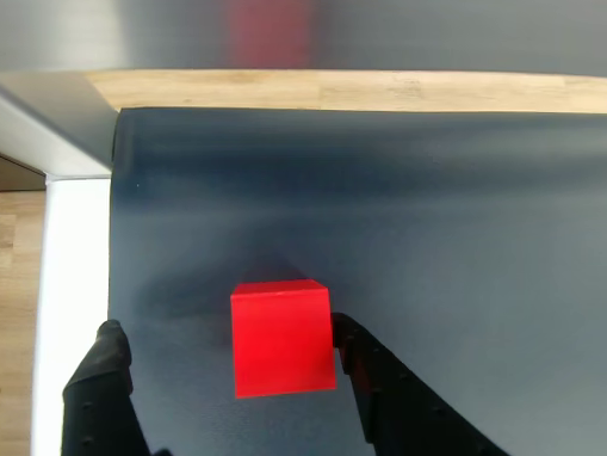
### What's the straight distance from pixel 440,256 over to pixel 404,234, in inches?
It's about 0.9 in.

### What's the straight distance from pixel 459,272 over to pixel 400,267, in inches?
It's about 1.4 in.

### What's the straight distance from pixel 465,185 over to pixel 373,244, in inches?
It's about 2.7 in.

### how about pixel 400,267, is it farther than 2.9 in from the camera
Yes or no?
yes

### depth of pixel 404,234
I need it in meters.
Around 0.176 m.

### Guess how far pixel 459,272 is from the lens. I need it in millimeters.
177 mm, roughly.

